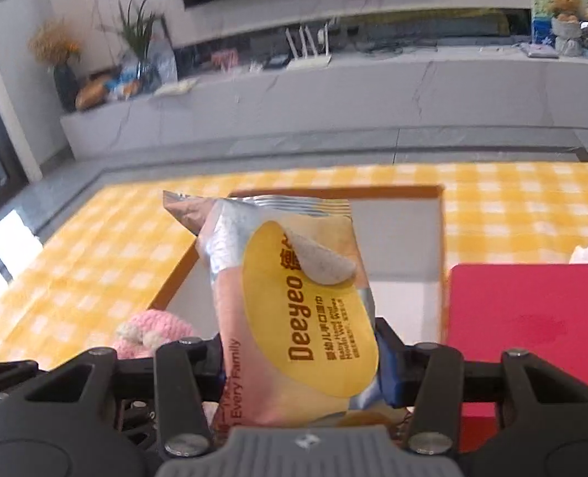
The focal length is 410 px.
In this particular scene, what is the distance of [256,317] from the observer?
0.351 ft

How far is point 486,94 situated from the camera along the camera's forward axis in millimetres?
1484

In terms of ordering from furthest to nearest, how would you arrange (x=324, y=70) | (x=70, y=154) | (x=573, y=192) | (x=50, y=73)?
(x=70, y=154) → (x=50, y=73) → (x=324, y=70) → (x=573, y=192)

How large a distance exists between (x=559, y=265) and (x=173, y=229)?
515mm

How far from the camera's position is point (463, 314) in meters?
0.228

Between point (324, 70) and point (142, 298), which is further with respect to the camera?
point (324, 70)

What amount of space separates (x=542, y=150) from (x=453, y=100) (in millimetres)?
427

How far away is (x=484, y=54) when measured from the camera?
1.451m

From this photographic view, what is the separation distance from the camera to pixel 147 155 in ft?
6.886

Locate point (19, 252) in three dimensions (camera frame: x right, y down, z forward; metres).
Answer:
(-1.266, 0.071, 1.603)

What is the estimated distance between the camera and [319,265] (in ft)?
0.406

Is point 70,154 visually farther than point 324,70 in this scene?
Yes

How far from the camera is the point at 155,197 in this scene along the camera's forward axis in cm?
71.0

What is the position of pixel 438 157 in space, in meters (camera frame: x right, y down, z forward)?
(0.529, -0.296, 1.438)

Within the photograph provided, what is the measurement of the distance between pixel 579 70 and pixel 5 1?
3.117m

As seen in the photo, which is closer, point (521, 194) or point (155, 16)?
point (521, 194)

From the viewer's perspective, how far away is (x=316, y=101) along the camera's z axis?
1.740 m

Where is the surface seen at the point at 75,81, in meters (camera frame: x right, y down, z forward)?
(-1.380, -0.966, 2.204)

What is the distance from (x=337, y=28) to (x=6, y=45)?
202.2 centimetres

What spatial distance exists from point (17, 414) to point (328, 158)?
1.596 meters

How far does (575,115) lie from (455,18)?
0.679 meters

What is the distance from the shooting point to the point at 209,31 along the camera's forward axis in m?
1.912

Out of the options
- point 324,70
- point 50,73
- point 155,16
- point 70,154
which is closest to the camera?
point 324,70
